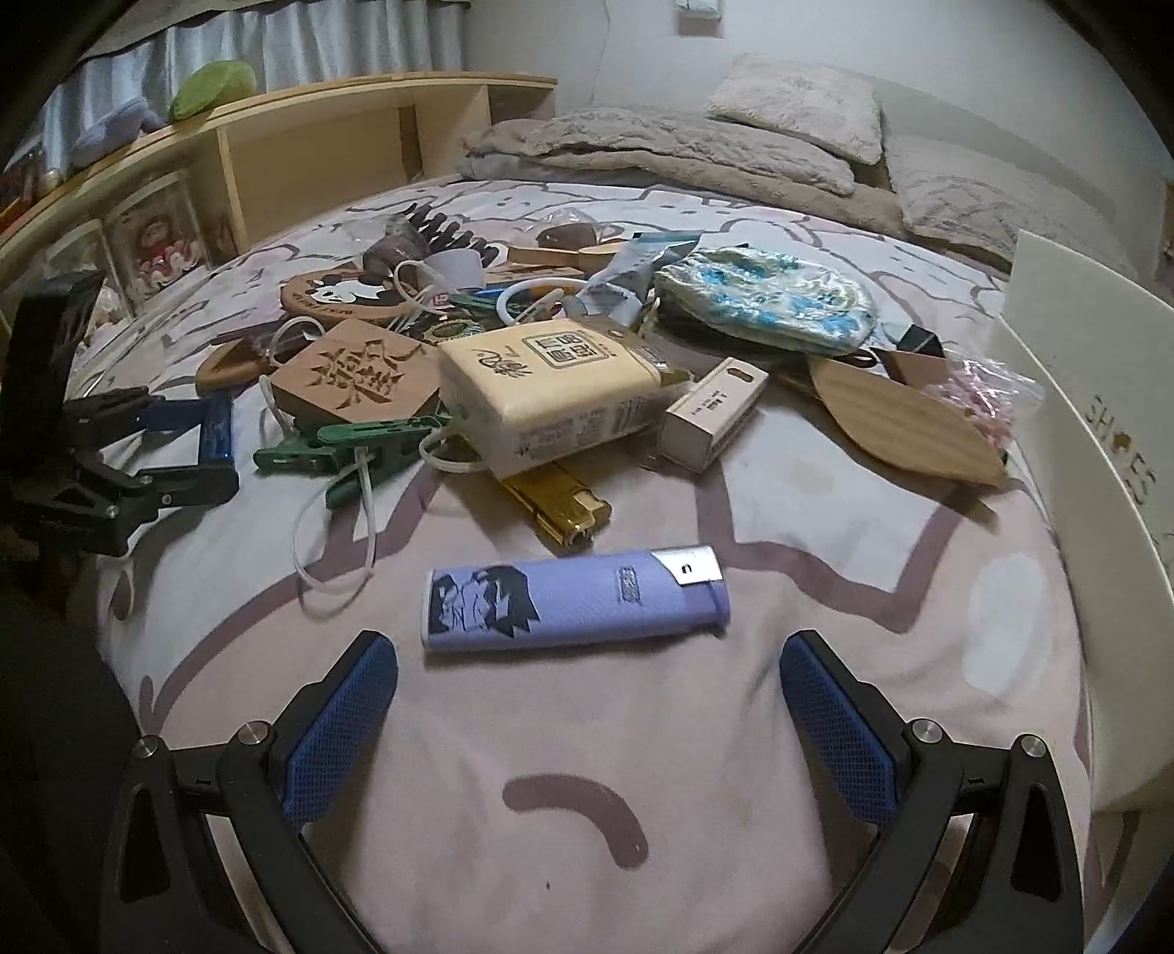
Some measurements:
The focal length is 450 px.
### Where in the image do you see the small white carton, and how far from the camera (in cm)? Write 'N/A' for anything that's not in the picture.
x=712, y=415, 15 cm

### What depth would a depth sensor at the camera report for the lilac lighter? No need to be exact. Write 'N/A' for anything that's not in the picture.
11 cm

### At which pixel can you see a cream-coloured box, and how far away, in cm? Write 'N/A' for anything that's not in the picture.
x=547, y=390, 13 cm

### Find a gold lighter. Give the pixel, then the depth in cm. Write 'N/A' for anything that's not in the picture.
x=562, y=507, 14 cm

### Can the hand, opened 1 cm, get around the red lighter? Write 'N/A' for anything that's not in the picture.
N/A

